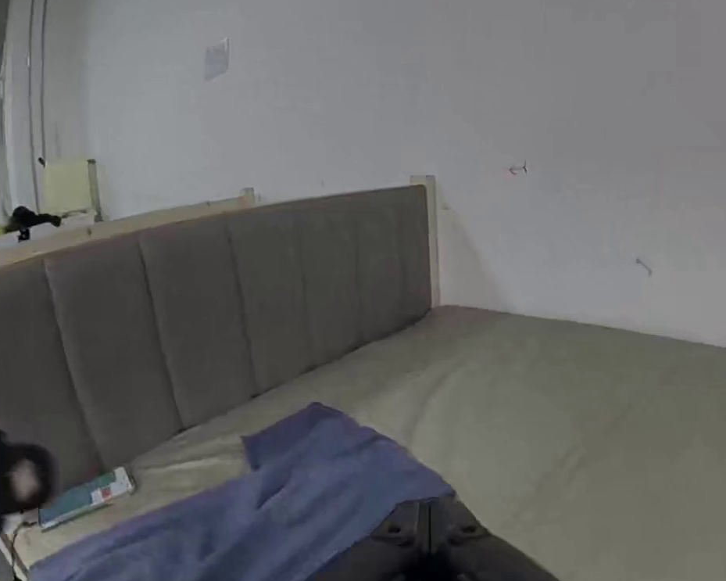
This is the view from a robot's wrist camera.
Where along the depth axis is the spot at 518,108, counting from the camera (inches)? Estimated at 40.2 inches.
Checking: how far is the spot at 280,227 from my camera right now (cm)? Maybe 84.6 centimeters.
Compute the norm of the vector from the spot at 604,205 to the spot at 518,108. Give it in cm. I get 32.8 centimeters.
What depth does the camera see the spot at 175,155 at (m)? It's roughly 2.260 meters from the lens.
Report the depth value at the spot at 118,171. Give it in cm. Maybe 296.6 centimeters.
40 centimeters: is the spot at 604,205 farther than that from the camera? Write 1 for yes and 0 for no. 1
